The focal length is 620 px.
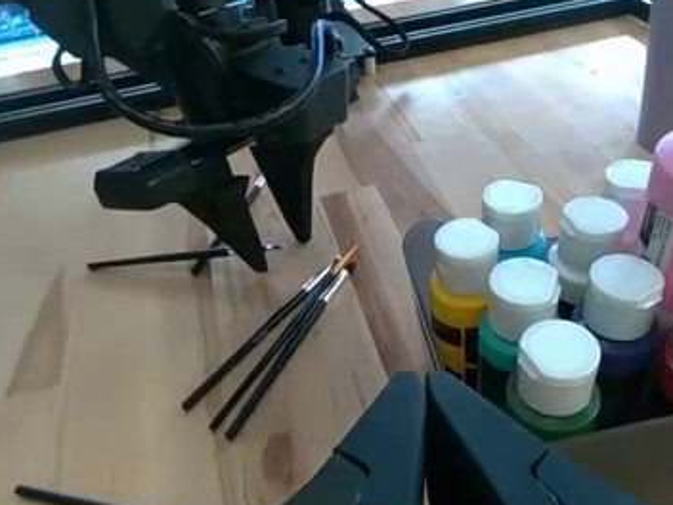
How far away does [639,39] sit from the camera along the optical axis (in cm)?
64.9

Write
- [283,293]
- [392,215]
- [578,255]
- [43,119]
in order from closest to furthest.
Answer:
[578,255] → [283,293] → [392,215] → [43,119]

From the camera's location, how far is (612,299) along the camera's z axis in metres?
0.23

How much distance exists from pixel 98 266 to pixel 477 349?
0.29m

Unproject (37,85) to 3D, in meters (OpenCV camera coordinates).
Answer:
(-0.319, -0.178, 0.686)

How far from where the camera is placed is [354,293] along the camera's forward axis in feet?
1.30

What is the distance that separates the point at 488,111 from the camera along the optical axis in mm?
564

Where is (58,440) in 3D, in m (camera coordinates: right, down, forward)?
(-0.149, 0.101, 0.334)

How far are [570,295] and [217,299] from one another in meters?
0.23

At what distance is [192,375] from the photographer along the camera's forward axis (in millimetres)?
358

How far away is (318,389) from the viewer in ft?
1.11

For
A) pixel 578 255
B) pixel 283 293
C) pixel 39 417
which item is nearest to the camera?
pixel 578 255

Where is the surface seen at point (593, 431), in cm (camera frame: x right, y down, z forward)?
(9.8, 6.8, 22.5)

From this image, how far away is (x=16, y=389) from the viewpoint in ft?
1.21

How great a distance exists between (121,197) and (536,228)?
21.3 centimetres

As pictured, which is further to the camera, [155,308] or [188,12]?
[155,308]

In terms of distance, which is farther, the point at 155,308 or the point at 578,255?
the point at 155,308

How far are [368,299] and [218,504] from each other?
0.504 feet

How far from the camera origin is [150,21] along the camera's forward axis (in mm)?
287

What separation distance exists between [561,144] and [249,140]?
27.6 cm

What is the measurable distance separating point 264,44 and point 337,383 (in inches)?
7.78

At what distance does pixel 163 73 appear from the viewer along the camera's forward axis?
1.136 ft
